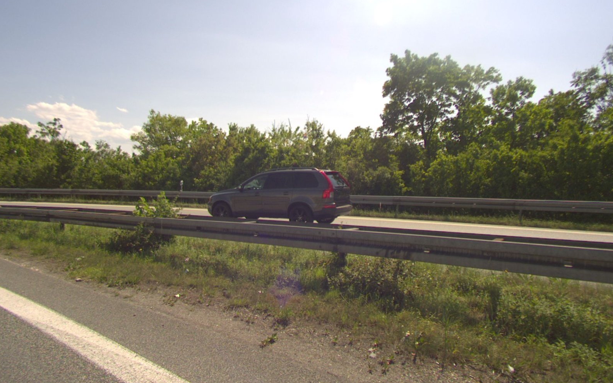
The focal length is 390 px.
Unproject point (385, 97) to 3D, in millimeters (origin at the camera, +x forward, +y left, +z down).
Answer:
(24107, -4845, -5699)

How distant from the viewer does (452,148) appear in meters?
21.4

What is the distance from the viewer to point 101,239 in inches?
327

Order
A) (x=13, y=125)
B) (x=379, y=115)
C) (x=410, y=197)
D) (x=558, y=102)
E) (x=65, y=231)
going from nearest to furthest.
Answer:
1. (x=65, y=231)
2. (x=410, y=197)
3. (x=558, y=102)
4. (x=379, y=115)
5. (x=13, y=125)

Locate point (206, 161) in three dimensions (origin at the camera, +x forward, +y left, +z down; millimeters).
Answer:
(24498, 6430, -1873)

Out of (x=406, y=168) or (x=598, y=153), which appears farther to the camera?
(x=406, y=168)

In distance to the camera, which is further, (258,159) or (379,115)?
(379,115)

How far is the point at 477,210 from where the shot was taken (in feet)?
50.3

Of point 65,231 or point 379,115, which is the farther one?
point 379,115

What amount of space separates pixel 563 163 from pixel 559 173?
0.36 metres

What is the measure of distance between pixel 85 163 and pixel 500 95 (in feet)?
85.0

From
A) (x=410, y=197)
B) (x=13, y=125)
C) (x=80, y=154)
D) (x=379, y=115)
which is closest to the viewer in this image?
(x=410, y=197)

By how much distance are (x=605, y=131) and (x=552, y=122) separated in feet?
9.93

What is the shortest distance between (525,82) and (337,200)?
1323 cm

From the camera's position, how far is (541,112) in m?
18.7

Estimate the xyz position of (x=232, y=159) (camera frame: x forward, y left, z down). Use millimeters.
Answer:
(21345, 4180, -1712)

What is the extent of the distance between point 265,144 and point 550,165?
12.7 m

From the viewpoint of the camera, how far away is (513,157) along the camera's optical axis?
49.5ft

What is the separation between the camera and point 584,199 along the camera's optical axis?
1302 centimetres

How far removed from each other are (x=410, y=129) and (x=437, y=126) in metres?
3.20

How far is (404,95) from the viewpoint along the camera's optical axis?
22.9 meters

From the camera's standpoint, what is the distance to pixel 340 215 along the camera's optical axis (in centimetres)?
1057

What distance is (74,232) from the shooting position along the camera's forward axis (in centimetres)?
932
